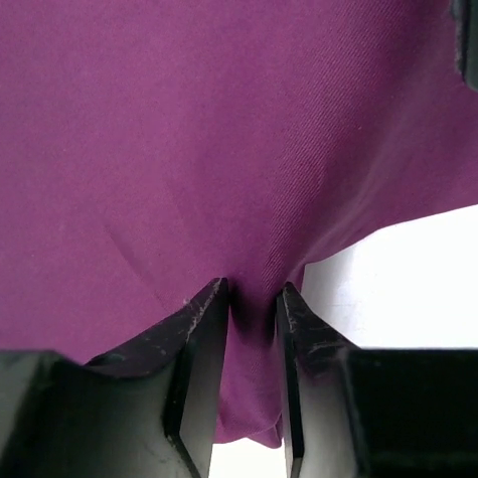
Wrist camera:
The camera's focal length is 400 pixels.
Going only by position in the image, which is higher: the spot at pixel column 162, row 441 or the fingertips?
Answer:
the fingertips
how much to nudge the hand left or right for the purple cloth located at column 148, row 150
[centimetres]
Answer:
left: 4.1
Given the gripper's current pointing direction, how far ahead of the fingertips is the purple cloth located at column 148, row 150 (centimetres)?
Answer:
4.5
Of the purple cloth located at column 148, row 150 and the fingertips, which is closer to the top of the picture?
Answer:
the purple cloth located at column 148, row 150
